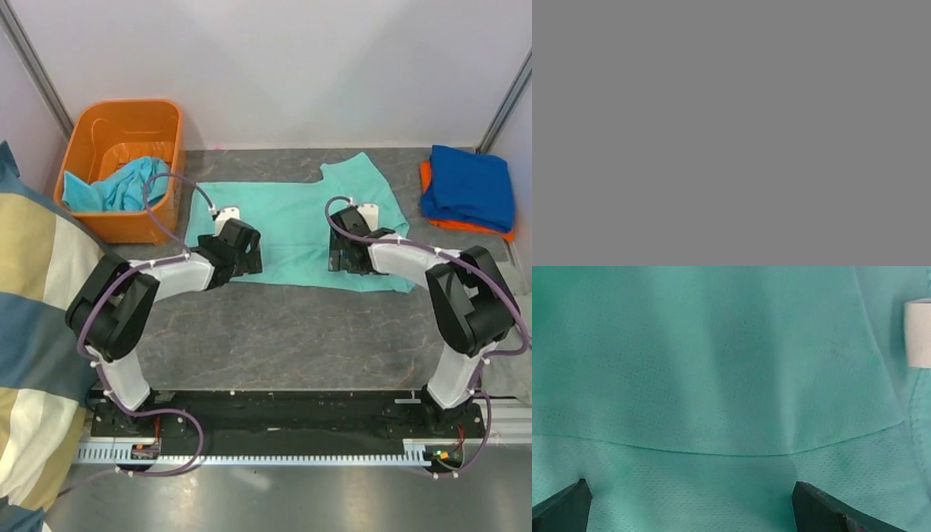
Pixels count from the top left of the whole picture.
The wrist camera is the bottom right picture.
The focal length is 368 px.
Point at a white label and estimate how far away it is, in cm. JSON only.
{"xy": [927, 332], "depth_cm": 14.9}
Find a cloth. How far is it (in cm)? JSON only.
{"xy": [697, 402], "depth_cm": 14.8}
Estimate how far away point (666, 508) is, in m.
0.15
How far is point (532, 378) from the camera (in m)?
0.14
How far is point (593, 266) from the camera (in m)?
0.14
